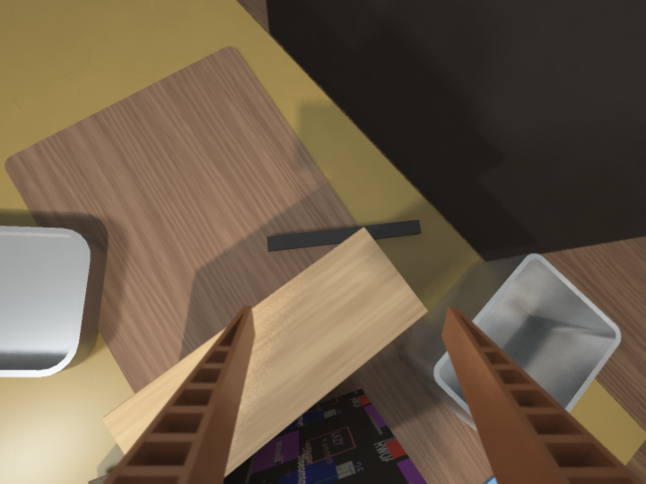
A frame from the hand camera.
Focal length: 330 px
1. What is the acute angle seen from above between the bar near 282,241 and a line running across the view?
7°
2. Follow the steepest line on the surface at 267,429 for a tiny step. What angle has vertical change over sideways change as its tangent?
0°
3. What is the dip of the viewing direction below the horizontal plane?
80°
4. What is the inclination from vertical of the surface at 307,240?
90°
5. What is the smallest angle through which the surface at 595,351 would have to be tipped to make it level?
90°
